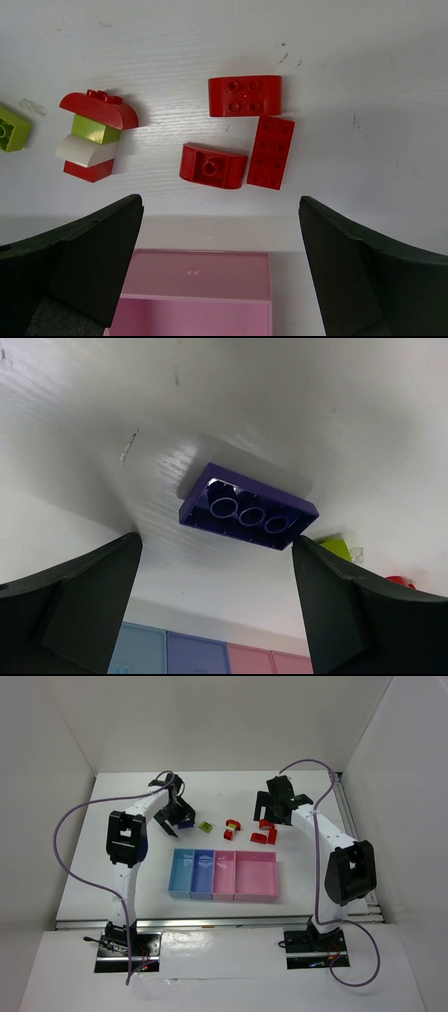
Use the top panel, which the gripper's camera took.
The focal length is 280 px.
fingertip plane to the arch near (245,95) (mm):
100
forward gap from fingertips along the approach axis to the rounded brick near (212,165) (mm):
85
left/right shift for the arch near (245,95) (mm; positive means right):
17
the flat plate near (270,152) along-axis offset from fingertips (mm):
84
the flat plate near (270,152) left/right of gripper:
right
